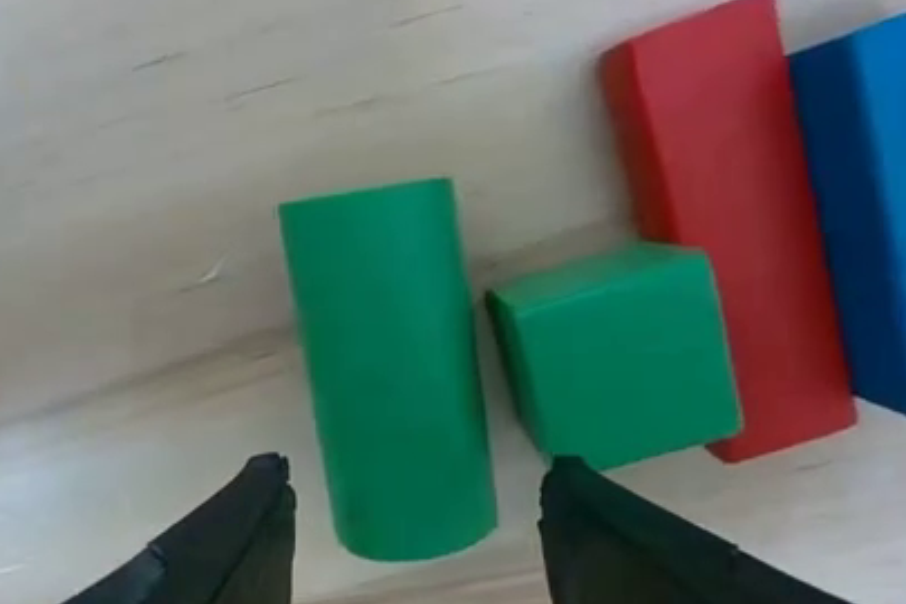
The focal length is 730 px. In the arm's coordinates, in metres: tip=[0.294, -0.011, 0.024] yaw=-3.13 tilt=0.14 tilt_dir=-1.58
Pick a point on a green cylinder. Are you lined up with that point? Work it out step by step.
Green cylinder: pixel (388, 367)
Where the gripper would land: (416, 471)
Offset right in the image ≈ -0.004 m
Offset up in the image ≈ 0.017 m
Image right, in the arm's axes = (cos(yaw), sin(yaw)) = (cos(-3.13), sin(-3.13)) = (-1.000, -0.012)
Image up, in the arm's axes = (-sin(yaw), cos(yaw)) = (0.012, -1.000)
Move = offset right × image right + offset up × image up = -0.004 × (-1.000, -0.012) + 0.017 × (0.012, -1.000) = (0.004, -0.017) m
Target = tip + move = (0.294, -0.011) + (0.004, -0.017) = (0.298, -0.028) m
Distance to move = √(0.004² + (-0.017)²) = 0.017 m
Lined up (within 0.02 m)? 0.017 < 0.02, so yes
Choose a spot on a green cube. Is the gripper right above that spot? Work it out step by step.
Green cube: pixel (614, 354)
Where the gripper would land: (416, 471)
Offset right in the image ≈ 0.030 m
Offset up in the image ≈ 0.019 m
Image right, in the arm's axes = (cos(yaw), sin(yaw)) = (cos(-3.13), sin(-3.13)) = (-1.000, -0.012)
Image up, in the arm's axes = (-sin(yaw), cos(yaw)) = (0.012, -1.000)
Move = offset right × image right + offset up × image up = 0.030 × (-1.000, -0.012) + 0.019 × (0.012, -1.000) = (-0.030, -0.019) m
Target = tip + move = (0.294, -0.011) + (-0.030, -0.019) = (0.264, -0.030) m
Distance to move = √((-0.030)² + (-0.019)²) = 0.036 m
Lined up (within 0.02 m)? 0.036 ≥ 0.02, so no
